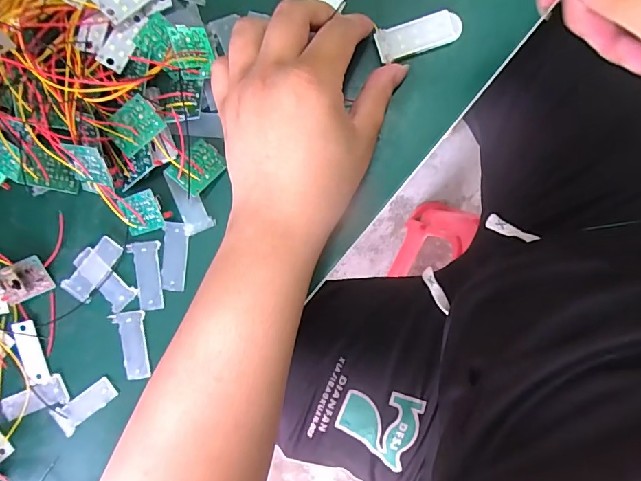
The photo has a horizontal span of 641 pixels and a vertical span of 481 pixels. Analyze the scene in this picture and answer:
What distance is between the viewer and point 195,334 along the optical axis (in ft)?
0.823

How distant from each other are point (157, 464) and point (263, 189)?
16.3 cm

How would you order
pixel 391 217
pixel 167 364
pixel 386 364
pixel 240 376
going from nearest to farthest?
pixel 240 376
pixel 167 364
pixel 386 364
pixel 391 217

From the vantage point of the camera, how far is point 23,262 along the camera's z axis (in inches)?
11.85

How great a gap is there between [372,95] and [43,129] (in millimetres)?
204

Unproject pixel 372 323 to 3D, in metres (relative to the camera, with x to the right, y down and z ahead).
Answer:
(0.056, 0.089, 0.465)

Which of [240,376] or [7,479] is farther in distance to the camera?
[7,479]

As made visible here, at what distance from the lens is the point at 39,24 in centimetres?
26.3

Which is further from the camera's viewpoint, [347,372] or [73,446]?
[347,372]

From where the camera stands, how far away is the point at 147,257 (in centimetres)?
30.5

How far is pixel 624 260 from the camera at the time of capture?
32.4 centimetres

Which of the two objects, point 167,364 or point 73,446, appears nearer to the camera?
point 167,364

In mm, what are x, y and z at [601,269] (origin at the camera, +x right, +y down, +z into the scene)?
(211, 22, 326)

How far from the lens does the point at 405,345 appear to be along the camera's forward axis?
447mm

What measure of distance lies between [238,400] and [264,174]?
12.6 centimetres

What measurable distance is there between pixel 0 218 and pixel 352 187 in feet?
0.832

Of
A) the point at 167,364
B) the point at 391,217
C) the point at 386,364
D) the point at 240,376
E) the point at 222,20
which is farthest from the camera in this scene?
the point at 391,217

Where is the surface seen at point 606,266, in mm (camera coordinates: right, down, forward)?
(215, 19, 326)

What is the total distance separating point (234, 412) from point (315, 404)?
0.220 metres

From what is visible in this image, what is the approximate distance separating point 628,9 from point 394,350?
1.109 feet

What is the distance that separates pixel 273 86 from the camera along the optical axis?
0.762 ft

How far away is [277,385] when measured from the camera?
26.1 centimetres

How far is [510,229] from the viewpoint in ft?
1.483
